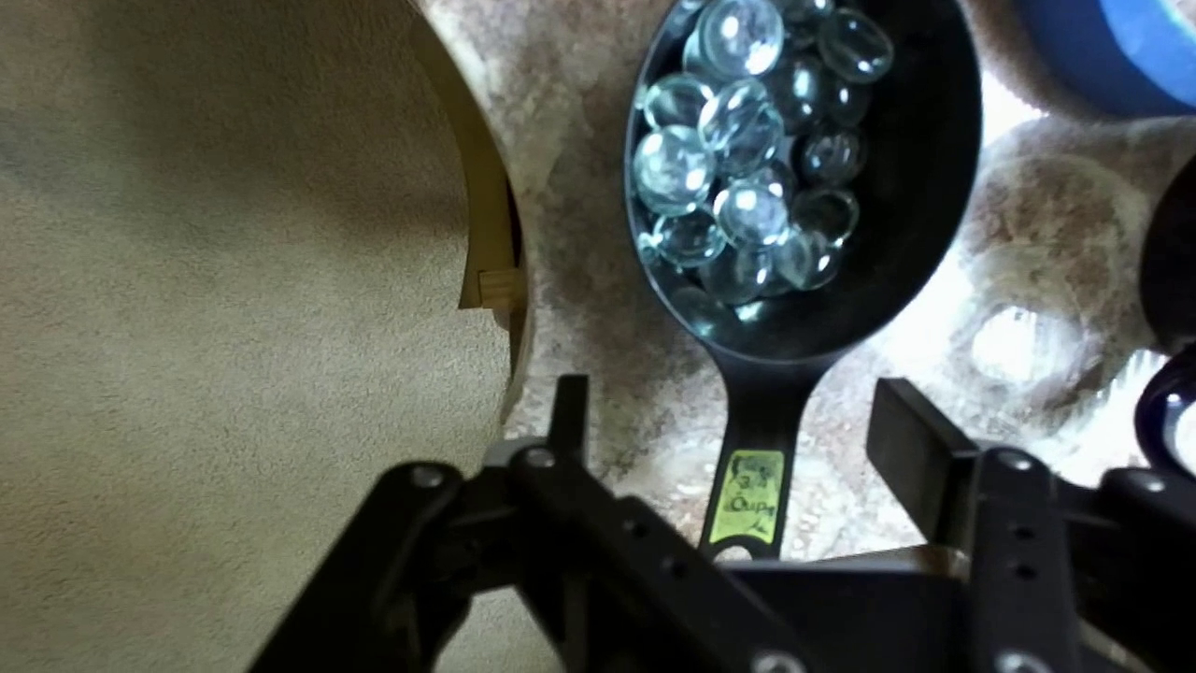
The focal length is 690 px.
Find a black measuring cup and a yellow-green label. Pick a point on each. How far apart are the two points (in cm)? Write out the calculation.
Black measuring cup: at (774, 339), depth ≈ 17.0 cm
Yellow-green label: at (749, 496), depth ≈ 17.2 cm
Difference across the image ≈ 4.0 cm
Depth difference = 17.2 - 17.0 = 0.2 cm
Total distance = sqrt(difference across the image^2 + depth difference^2) = sqrt(4.0^2 + 0.2^2) = 4.0 cm
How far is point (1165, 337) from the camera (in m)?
0.214
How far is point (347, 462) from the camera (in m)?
0.784
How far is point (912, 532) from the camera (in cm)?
22.8
